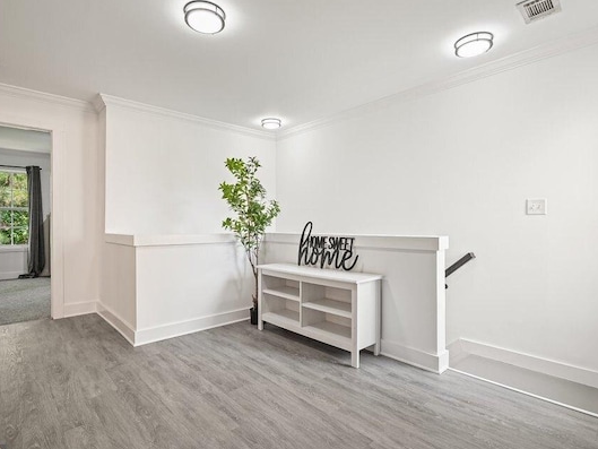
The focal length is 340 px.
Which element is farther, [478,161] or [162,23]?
[478,161]

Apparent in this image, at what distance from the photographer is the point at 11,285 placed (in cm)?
593

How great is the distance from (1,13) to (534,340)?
4.66 metres

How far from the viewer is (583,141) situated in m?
2.57

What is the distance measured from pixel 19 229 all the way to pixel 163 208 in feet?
16.5

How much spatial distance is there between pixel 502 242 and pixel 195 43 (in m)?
3.06

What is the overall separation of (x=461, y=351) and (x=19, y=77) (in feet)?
16.5

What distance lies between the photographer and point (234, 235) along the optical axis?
387 cm

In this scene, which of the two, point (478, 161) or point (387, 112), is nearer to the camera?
point (478, 161)

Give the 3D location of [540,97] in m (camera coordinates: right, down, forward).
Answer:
(1.96, -1.02, 2.77)

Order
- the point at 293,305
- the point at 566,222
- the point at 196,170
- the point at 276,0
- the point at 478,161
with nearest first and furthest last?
the point at 276,0 → the point at 566,222 → the point at 478,161 → the point at 293,305 → the point at 196,170

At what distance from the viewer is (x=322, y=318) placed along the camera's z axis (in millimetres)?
3359

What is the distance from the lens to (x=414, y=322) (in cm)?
276

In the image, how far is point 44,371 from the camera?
254 cm

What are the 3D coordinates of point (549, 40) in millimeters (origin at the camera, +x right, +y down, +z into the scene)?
(1939, -1423, 2649)

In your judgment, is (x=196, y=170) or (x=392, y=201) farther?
(x=196, y=170)

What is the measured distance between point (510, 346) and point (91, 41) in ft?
13.9

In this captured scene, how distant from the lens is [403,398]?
2215 mm

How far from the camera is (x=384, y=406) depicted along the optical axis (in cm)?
212

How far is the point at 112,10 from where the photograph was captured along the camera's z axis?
2273mm

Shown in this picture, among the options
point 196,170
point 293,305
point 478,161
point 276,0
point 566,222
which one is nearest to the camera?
point 276,0

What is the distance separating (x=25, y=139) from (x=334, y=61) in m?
5.71

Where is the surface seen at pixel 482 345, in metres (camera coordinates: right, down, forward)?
(1.66, 1.10, 3.08)
